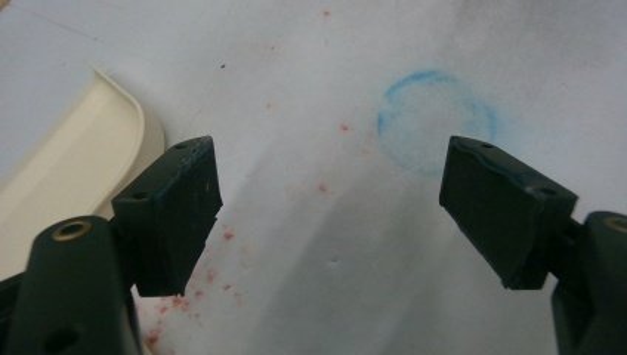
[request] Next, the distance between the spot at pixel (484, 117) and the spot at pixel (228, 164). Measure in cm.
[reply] 11.2
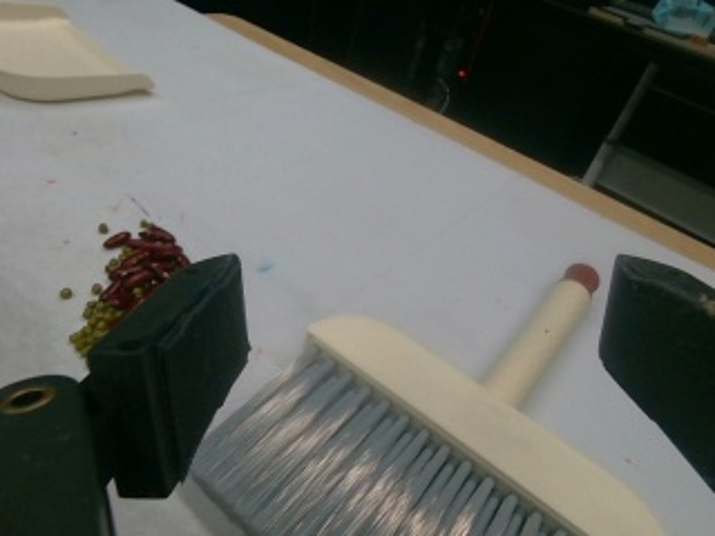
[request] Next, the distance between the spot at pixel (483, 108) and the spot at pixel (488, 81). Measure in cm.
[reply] 10.1
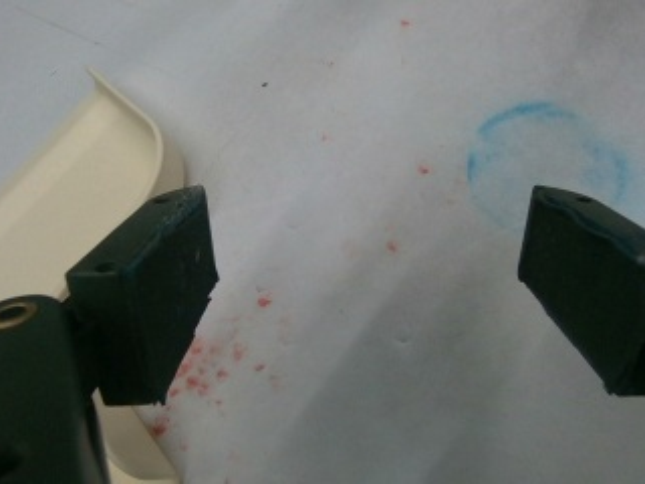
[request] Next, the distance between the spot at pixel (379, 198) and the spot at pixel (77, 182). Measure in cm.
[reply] 13.8
